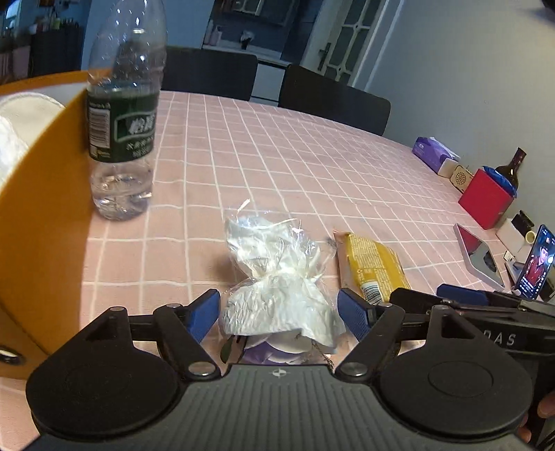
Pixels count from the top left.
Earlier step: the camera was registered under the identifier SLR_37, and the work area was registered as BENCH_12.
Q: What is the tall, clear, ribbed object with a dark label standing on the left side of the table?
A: A plastic bottle
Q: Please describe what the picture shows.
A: The picture shows a wooden table holding a crumpled translucent plastic item, a yellow packet, a bottle, a box and various other objects, with dark gripper parts in the foreground and chairs beyond the table.
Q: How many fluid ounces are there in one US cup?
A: Eight fluid ounces
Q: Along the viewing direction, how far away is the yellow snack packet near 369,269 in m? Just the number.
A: 0.217
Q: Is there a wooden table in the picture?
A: Yes, there is a wooden table in the picture.
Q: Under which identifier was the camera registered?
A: SLR_37
